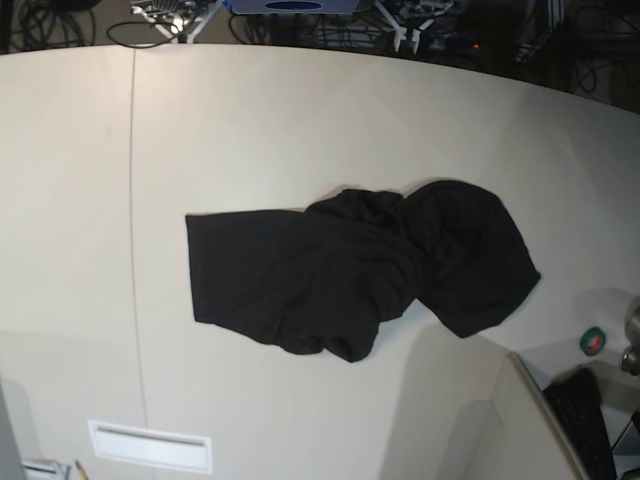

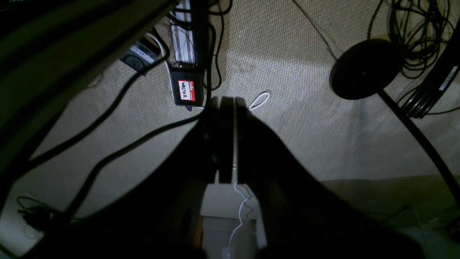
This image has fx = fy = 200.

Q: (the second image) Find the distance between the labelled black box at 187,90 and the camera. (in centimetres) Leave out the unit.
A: 64.1
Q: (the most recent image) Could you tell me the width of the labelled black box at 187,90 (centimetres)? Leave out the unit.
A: 10.5
